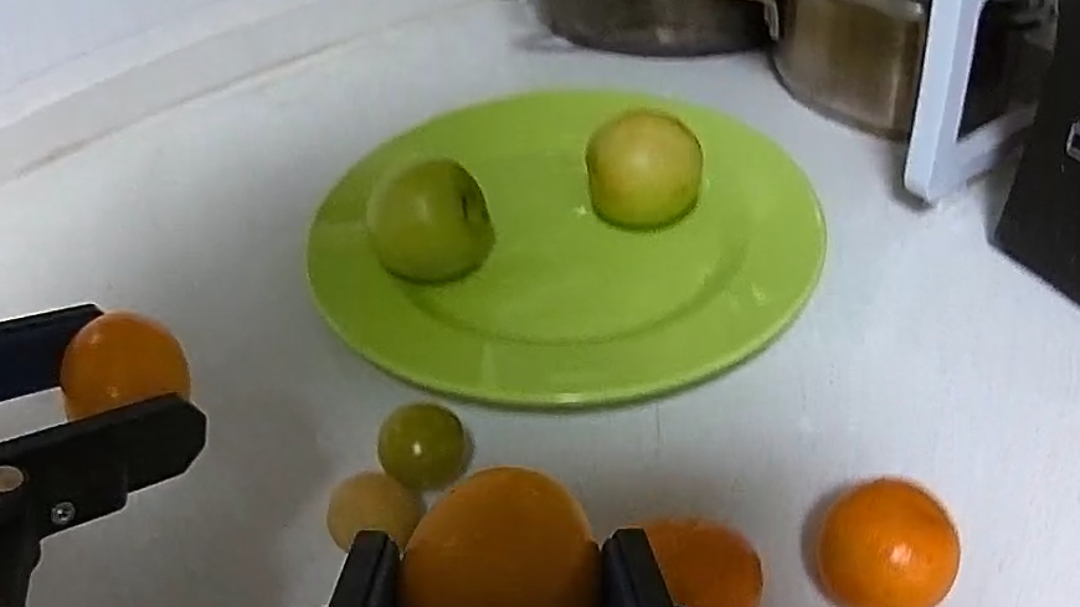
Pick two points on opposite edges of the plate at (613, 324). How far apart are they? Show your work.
Physical size ≈ 21.6 cm
Edges: (304, 250), (827, 250)
Size in pixels = 827 - 304 = 523 px
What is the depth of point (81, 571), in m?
0.23
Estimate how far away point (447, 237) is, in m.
0.29
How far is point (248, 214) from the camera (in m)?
0.39
